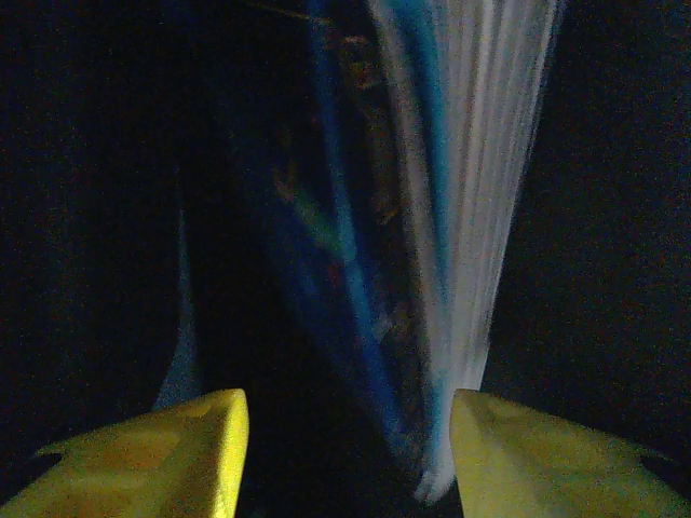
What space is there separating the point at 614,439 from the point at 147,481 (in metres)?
0.073

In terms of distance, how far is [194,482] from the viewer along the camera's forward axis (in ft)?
0.210

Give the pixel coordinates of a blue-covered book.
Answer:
(400, 217)

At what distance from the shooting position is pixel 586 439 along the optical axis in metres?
0.069

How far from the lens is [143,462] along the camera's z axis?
72 mm

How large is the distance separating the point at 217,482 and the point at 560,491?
56 mm

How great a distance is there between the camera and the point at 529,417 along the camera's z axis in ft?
0.251

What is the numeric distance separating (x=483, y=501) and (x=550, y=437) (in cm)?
1.6

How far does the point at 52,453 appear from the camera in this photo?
2.52 inches

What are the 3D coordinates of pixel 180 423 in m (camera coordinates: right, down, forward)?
(-0.028, 0.029, 0.074)

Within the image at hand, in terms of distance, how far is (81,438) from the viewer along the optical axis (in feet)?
0.228

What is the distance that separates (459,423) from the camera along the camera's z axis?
87mm

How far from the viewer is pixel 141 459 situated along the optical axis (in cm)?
7.2

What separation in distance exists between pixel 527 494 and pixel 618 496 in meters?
0.013

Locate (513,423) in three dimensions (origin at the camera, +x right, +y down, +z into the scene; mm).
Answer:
(30, 30, 75)
